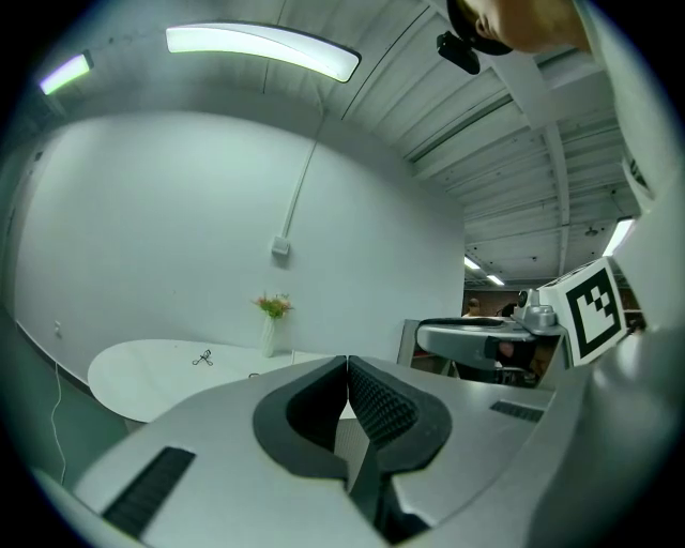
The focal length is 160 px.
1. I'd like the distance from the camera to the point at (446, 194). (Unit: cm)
167.9
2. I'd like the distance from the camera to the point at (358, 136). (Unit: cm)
115.0
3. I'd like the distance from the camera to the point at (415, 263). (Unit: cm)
131.9
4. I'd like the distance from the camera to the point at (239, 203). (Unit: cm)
77.1
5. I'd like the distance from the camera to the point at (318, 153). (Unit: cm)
98.8
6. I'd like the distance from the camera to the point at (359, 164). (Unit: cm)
113.0
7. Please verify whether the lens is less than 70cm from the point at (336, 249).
no
